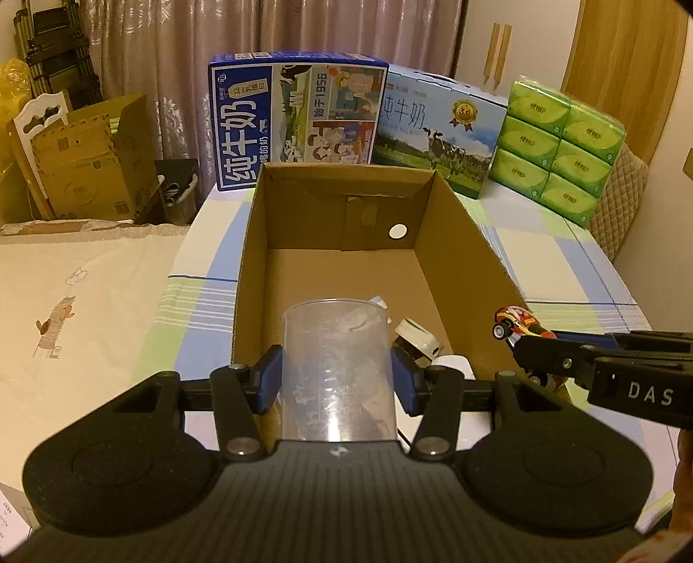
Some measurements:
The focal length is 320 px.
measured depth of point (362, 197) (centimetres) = 38
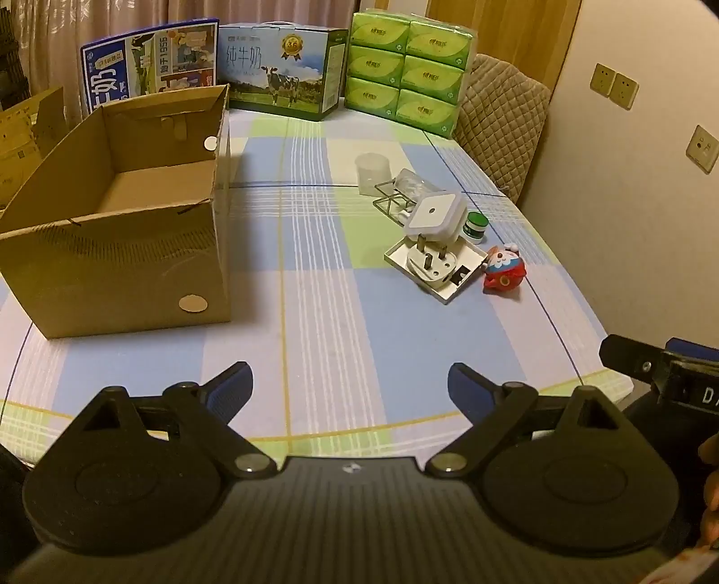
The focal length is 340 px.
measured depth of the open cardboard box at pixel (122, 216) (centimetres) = 18
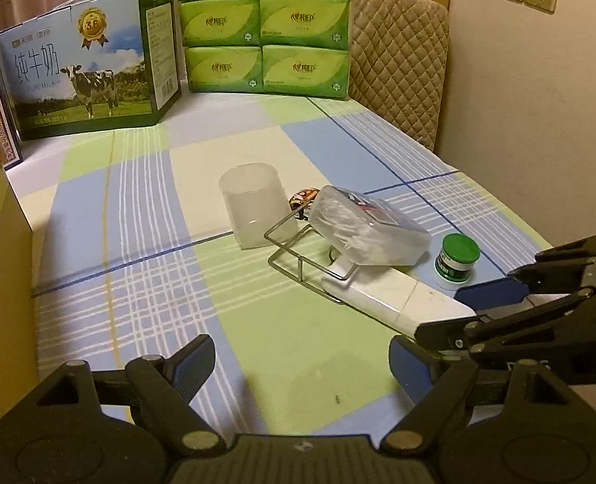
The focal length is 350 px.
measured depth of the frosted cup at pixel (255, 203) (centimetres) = 30
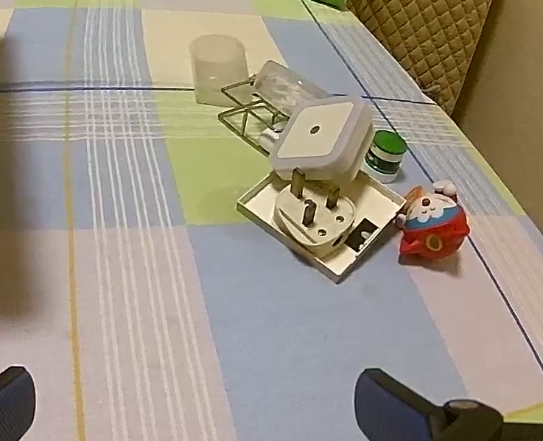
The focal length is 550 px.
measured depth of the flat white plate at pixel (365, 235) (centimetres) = 38
